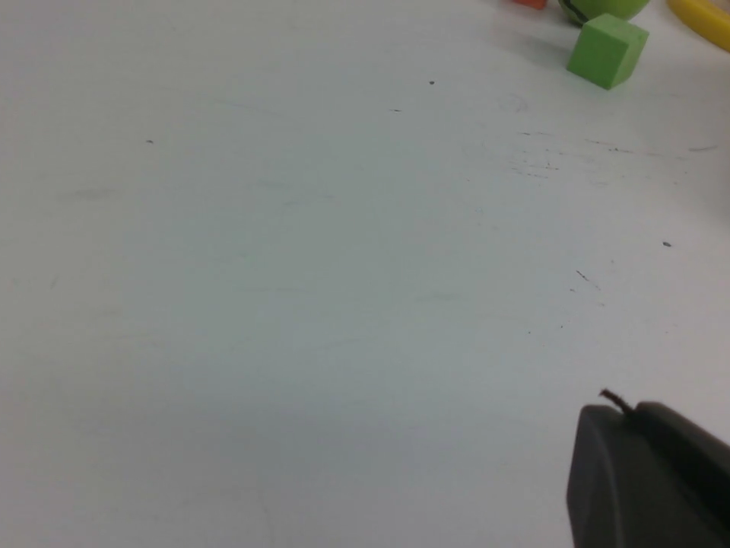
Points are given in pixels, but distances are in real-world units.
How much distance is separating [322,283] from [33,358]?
115 mm

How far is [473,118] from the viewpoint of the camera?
0.425m

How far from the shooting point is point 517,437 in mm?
253

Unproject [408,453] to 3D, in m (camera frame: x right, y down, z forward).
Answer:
(0.015, 0.063, 0.241)

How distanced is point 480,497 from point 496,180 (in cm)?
19.6

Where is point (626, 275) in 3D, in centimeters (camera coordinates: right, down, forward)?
(12.6, 0.1, 33.4)

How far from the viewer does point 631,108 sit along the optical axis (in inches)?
18.45

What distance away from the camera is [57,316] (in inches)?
10.28

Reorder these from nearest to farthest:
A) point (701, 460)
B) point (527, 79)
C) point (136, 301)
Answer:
point (701, 460), point (136, 301), point (527, 79)

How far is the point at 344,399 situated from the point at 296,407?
1.8 cm

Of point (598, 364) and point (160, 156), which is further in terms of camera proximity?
point (160, 156)

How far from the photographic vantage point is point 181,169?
34.0cm

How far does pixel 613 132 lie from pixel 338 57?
0.600ft

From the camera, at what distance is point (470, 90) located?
45.1cm

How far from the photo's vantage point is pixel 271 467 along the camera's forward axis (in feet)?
0.746

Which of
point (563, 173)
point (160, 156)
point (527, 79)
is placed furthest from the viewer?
point (527, 79)

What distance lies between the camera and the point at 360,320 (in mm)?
284

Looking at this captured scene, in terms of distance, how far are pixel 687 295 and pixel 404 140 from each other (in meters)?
0.169

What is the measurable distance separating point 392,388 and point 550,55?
0.346 meters

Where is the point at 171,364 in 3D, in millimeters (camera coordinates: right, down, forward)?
(-71, 33, 252)

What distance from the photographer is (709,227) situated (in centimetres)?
37.8

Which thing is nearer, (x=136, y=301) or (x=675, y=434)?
(x=675, y=434)

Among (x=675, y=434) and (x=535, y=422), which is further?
(x=535, y=422)
